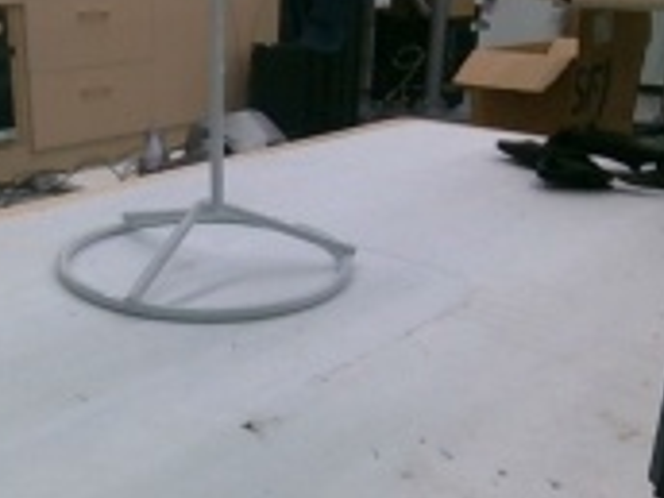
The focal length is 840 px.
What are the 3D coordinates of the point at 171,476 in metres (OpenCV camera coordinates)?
(-0.045, 0.064, 0.230)

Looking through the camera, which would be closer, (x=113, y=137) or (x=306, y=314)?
(x=306, y=314)

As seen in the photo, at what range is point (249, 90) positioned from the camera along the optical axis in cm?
332.3

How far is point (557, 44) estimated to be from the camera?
245.8cm

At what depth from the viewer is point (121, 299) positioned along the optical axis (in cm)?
33.4

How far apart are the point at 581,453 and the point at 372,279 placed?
0.146 metres

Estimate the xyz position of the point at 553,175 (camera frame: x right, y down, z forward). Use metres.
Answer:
(0.135, -0.045, 0.553)

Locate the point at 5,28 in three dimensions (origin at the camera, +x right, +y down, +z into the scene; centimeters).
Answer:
(-109.5, -74.1, 271.7)

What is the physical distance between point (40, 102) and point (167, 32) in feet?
1.987

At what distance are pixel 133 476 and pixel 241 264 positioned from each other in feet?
0.579

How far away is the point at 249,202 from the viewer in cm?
49.3

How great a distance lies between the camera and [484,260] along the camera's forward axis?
41.6 cm

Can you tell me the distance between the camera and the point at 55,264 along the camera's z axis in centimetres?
37.9

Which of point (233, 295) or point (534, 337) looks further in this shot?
point (233, 295)

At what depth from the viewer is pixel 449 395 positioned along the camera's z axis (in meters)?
0.286

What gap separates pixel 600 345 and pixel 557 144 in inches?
11.47

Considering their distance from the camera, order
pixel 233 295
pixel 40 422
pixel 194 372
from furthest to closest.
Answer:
1. pixel 233 295
2. pixel 194 372
3. pixel 40 422

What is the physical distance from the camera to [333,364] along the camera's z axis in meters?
0.303

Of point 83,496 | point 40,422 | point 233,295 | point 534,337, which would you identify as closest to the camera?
point 83,496

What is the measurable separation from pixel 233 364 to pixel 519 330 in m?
0.117

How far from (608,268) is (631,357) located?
0.098m

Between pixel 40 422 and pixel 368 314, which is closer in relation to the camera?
pixel 40 422

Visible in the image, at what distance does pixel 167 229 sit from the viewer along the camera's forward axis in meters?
0.440
